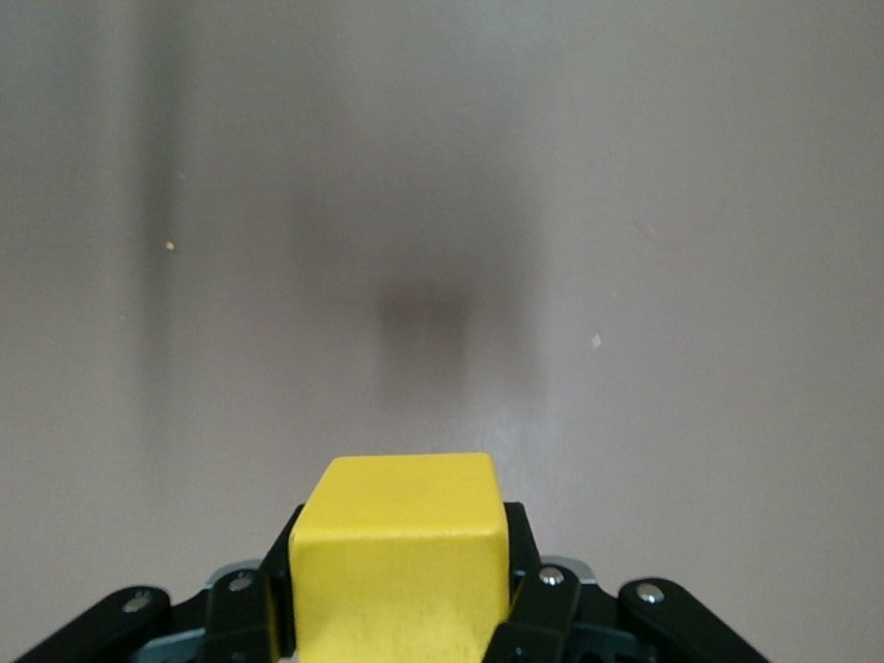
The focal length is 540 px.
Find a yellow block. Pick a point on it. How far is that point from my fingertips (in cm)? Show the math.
Where the fingertips would meet: pixel (410, 528), depth ≈ 16.4 cm
Yellow block: pixel (401, 542), depth ≈ 11.9 cm
Ahead = object depth − fingertip depth = 11.9 − 16.4 = -4.5 cm
Right of the fingertips ≈ 0.1 cm
Down from the fingertips ≈ -1.3 cm
Distance = √(ahead² + right² + down²) = √((-4.5)² + 0.1² + (-1.3)²) = 4.7 cm
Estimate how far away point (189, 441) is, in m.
0.333
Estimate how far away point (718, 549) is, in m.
0.322
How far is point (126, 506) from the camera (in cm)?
33.5
